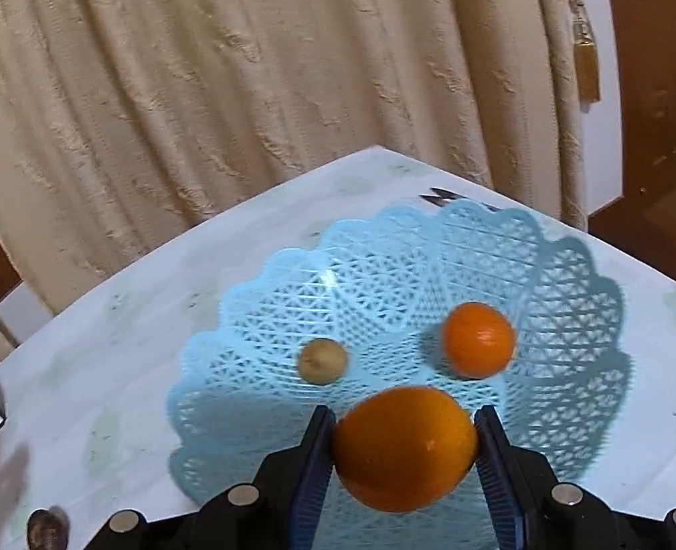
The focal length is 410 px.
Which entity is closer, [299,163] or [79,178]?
[79,178]

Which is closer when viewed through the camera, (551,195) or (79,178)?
(79,178)

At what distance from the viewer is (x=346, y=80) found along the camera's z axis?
2.385ft

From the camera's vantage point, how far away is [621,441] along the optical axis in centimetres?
13.9

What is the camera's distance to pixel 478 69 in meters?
0.745

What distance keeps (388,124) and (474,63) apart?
0.239 m

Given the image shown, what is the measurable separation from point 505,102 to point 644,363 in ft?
2.439

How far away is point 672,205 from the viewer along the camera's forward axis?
1.369 metres

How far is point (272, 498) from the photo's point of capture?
0.078m

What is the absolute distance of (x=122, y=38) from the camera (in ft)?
1.537

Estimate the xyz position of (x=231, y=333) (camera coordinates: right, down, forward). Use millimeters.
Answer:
(-64, 33, 236)

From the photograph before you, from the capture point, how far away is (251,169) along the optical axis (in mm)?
728

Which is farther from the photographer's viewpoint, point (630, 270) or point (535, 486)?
point (630, 270)

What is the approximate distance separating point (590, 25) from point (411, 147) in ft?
2.425

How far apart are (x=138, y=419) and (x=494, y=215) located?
0.285 meters

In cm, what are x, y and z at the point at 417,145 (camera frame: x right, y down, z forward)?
(15.3, -26.2, 78.5)

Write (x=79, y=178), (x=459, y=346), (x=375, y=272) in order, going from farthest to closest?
(x=79, y=178) > (x=375, y=272) > (x=459, y=346)

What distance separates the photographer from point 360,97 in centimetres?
73.8

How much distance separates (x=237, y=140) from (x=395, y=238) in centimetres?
53.8

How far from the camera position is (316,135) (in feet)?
2.531

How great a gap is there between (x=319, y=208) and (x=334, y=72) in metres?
0.423

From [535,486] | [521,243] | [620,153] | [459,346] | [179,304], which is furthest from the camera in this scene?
[620,153]

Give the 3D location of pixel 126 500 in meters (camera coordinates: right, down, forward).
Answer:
(-0.146, 0.141, 0.216)
